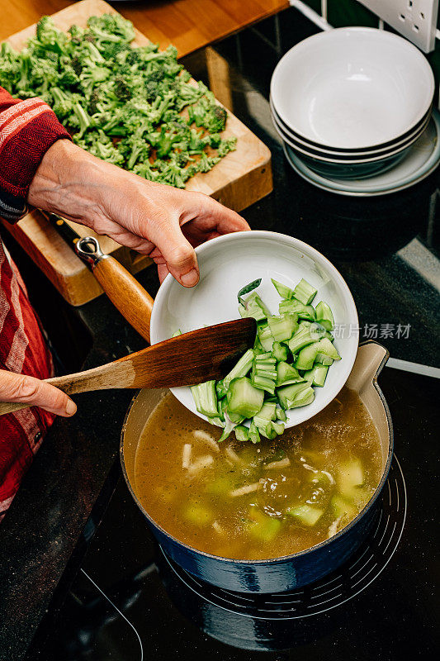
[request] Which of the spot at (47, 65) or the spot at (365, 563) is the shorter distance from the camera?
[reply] the spot at (365, 563)
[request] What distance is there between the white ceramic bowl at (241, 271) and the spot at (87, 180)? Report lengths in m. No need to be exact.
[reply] 0.14 m
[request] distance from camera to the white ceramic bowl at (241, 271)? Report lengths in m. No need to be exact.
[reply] 0.77 m
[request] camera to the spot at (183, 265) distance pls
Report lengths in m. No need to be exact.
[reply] 0.72 m
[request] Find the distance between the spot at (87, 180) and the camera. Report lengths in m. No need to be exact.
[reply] 0.80 m
